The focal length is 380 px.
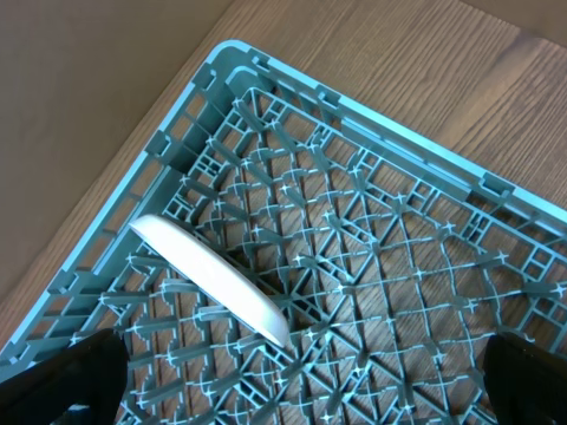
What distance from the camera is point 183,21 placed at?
53.5 cm

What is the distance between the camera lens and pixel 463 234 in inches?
16.45

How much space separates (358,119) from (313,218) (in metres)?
0.14

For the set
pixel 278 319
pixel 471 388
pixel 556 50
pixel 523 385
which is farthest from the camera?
pixel 556 50

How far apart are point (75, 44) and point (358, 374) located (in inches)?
19.07

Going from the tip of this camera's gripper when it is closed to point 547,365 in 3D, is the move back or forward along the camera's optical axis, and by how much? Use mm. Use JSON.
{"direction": "back", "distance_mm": 25}

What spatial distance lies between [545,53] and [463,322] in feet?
1.11

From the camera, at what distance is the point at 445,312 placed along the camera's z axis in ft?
1.35

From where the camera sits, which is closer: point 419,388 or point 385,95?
point 419,388

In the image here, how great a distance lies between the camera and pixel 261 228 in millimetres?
475

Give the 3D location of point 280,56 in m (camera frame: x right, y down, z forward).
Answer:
(-0.003, -0.220, 0.538)

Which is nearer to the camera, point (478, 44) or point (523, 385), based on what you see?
point (523, 385)

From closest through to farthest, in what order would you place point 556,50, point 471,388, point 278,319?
point 278,319
point 471,388
point 556,50

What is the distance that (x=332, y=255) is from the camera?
1.503 ft

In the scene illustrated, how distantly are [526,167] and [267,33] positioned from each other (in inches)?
15.24

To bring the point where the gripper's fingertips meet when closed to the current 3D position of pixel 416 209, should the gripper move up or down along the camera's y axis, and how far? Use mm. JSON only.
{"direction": "up", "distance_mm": 38}

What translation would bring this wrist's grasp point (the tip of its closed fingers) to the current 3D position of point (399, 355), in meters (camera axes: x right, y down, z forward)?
(0.124, 0.124, 0.321)

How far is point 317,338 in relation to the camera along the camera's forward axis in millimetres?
438

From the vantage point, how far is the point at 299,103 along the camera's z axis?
1.649ft

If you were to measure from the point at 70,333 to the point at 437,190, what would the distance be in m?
0.49

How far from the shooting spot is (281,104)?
511 millimetres

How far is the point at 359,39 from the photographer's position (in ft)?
1.68

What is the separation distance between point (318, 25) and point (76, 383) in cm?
55.0

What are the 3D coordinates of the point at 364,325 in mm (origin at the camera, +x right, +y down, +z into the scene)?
(93, 129, 435)

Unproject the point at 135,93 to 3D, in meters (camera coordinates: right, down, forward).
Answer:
(-0.207, -0.167, 0.547)

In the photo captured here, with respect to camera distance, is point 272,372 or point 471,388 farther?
point 272,372

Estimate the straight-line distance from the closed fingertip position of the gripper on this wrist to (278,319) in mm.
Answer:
247
